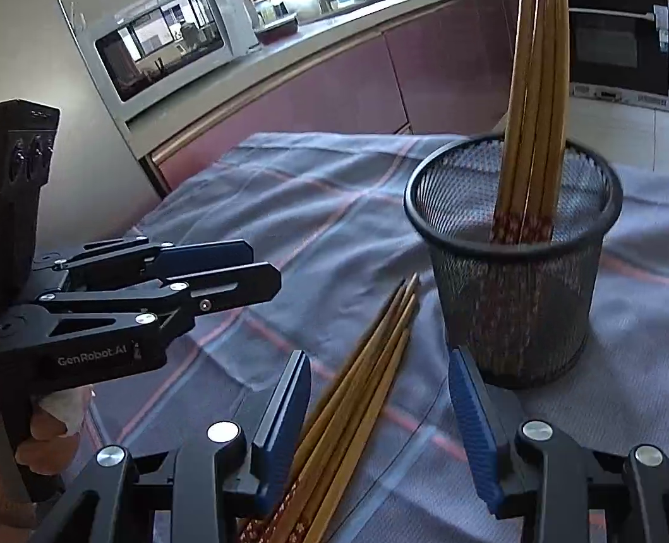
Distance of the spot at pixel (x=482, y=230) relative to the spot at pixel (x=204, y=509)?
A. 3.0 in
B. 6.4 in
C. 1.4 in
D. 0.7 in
B
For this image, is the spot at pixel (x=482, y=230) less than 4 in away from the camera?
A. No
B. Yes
A
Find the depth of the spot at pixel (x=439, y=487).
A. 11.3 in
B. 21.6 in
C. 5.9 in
C
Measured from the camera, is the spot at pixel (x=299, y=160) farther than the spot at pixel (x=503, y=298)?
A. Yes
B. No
A
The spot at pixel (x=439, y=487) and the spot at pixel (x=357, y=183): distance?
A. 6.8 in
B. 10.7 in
B
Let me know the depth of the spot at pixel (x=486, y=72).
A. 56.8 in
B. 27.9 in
A
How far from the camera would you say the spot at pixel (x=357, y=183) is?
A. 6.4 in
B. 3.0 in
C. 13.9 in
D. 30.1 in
C
